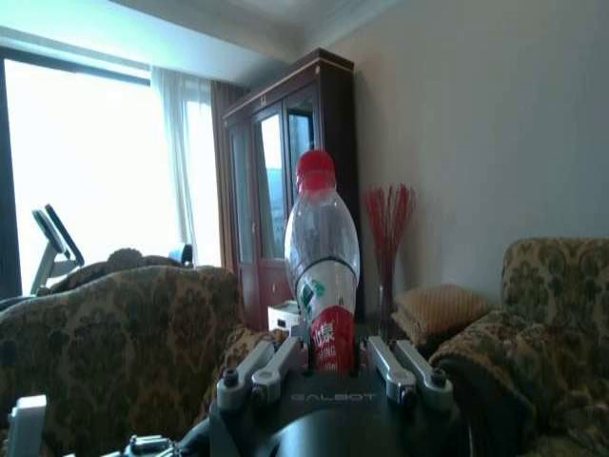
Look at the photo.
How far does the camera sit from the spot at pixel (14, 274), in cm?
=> 255.1 centimeters.
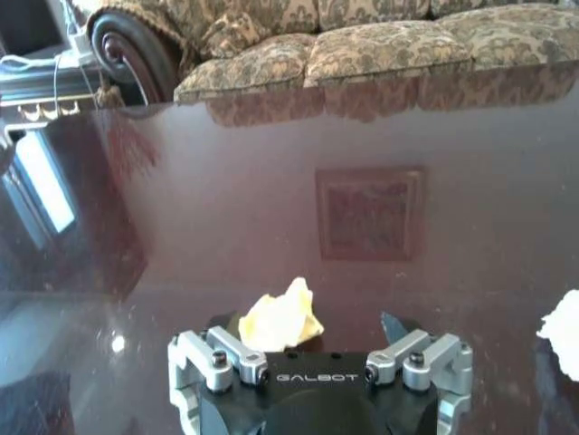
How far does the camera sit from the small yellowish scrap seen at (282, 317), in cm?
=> 23.1 centimeters.
